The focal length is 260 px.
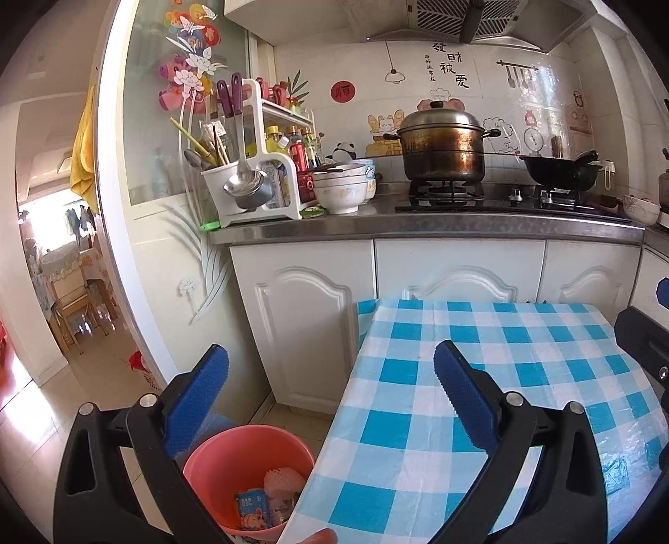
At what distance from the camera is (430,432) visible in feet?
0.83

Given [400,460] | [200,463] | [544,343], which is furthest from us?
[544,343]

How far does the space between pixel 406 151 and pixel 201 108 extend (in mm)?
636

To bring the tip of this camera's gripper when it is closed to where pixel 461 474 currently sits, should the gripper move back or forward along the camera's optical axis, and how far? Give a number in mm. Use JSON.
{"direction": "forward", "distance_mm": 56}

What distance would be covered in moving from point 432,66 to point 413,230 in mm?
819

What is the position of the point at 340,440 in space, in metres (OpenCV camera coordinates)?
(0.012, 0.203, 0.264)

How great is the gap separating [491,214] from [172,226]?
0.76 metres

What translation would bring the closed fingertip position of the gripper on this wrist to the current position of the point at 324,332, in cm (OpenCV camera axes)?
(-1.6, 12.6, 55.7)

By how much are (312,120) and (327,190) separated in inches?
19.06

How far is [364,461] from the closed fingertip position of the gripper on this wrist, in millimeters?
209

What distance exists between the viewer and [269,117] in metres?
0.59

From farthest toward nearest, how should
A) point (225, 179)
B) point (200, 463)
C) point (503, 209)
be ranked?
point (225, 179) > point (503, 209) > point (200, 463)

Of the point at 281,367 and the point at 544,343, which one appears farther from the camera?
the point at 281,367

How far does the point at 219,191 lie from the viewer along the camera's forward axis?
54.6 centimetres

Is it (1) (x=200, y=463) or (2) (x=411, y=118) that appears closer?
(1) (x=200, y=463)

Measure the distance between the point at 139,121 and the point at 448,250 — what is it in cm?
80.3

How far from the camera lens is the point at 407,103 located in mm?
828

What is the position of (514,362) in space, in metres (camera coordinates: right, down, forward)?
(0.307, 0.148, 0.327)

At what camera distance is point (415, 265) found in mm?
543

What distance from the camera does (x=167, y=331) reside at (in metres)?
0.56

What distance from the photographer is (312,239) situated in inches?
23.51

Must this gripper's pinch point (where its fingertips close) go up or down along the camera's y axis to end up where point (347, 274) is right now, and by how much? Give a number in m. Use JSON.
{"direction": "up", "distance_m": 0.032}

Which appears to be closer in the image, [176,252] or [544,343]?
[544,343]

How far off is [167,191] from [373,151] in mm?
772

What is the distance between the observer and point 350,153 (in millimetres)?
981

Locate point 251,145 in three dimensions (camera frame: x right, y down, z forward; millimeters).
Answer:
(-196, -317, 560)

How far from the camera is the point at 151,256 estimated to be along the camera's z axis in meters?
0.52
